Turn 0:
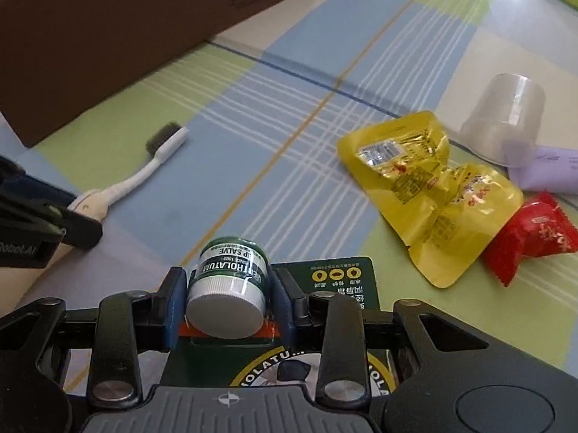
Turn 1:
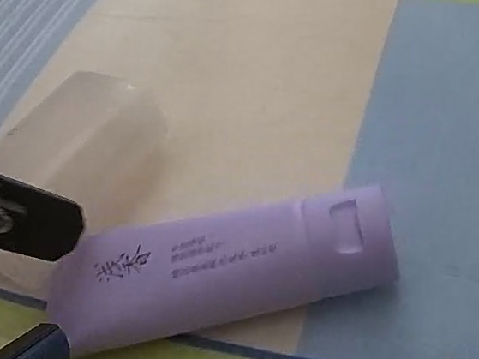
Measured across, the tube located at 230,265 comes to 1.3 inches.
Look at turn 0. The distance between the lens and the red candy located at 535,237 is 6.7 inches.
